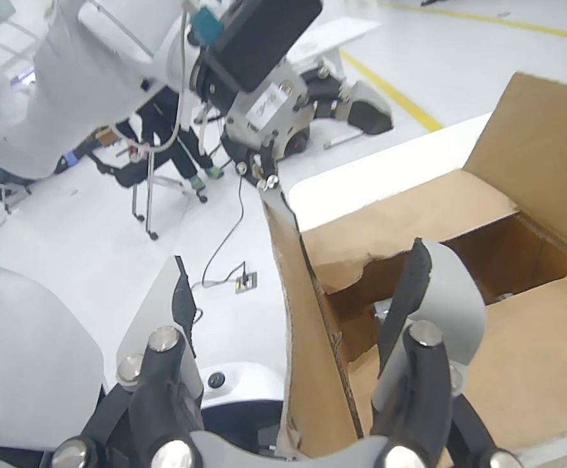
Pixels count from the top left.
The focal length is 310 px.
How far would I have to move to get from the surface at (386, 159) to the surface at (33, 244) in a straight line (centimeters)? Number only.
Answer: 364.1
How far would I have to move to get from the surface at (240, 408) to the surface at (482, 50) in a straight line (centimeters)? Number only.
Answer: 298.1
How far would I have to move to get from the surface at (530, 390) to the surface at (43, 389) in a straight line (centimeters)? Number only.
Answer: 47.0
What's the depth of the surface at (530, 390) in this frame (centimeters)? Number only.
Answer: 19.2
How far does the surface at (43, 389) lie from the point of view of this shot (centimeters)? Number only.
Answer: 32.7
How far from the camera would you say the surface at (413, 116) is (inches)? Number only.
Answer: 79.5
